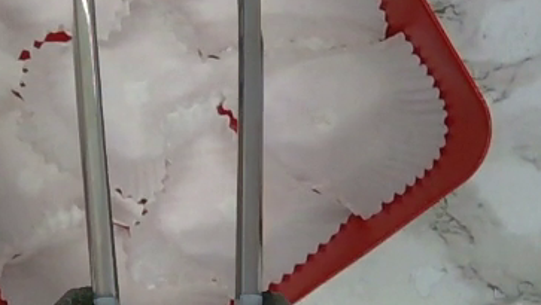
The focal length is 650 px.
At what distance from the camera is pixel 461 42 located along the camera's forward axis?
0.284 m

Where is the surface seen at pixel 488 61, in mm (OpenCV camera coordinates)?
(90, -37, 287)

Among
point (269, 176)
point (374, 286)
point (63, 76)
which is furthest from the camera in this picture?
point (374, 286)

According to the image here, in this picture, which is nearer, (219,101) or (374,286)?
(219,101)

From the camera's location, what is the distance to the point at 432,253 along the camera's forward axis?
0.293 meters

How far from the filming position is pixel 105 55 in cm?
24.0

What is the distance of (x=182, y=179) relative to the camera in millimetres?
254

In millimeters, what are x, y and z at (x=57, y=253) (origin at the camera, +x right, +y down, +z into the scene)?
(-88, 41, 256)

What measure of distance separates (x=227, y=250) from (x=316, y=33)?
92 mm

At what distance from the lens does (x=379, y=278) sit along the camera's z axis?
290mm

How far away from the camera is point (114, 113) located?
0.245 m

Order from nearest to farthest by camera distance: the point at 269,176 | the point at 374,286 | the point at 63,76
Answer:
the point at 63,76 → the point at 269,176 → the point at 374,286

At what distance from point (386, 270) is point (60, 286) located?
142 millimetres

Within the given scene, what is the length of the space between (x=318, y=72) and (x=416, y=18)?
3.9 cm

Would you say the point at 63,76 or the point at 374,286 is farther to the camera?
the point at 374,286

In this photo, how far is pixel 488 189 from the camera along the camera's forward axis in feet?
0.966

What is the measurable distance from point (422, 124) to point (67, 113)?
13.5 cm

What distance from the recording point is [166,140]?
248 millimetres

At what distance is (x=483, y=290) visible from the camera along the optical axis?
30.1cm

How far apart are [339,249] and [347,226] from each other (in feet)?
0.046

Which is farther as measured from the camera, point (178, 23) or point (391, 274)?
point (391, 274)

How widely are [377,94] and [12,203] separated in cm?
14.9

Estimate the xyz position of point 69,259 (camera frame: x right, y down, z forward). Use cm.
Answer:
(-8.3, 4.4, 25.8)
